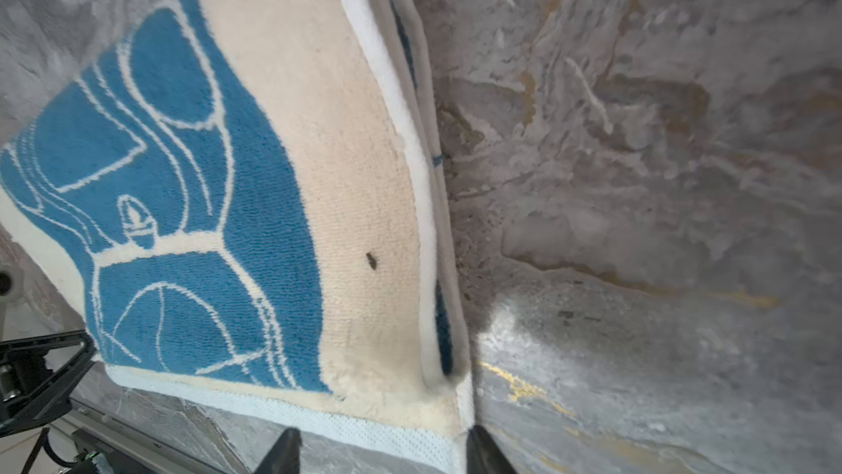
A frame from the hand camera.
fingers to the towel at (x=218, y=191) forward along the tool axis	3 in
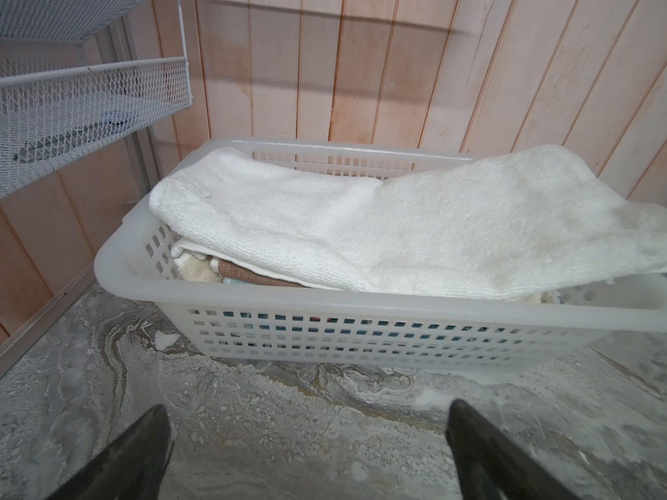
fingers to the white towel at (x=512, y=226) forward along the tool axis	6 in
